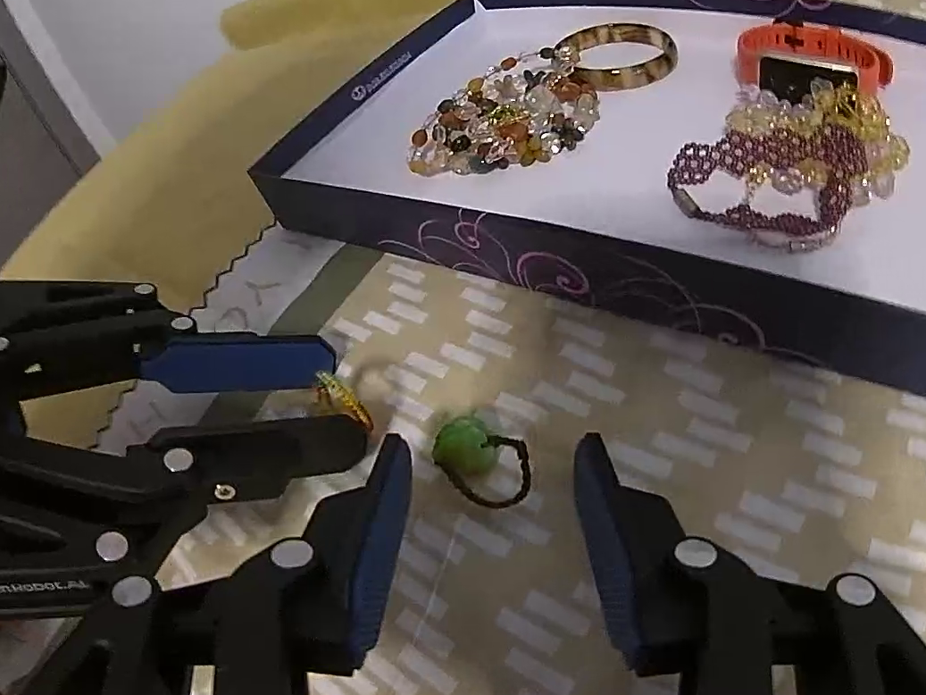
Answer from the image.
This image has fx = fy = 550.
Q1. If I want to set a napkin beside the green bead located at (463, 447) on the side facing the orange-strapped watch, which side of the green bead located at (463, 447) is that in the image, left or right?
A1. right

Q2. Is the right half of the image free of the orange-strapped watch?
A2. no

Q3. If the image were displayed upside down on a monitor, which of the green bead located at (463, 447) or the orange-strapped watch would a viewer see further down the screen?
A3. the orange-strapped watch

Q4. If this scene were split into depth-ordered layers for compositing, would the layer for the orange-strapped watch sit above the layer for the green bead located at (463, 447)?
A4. no

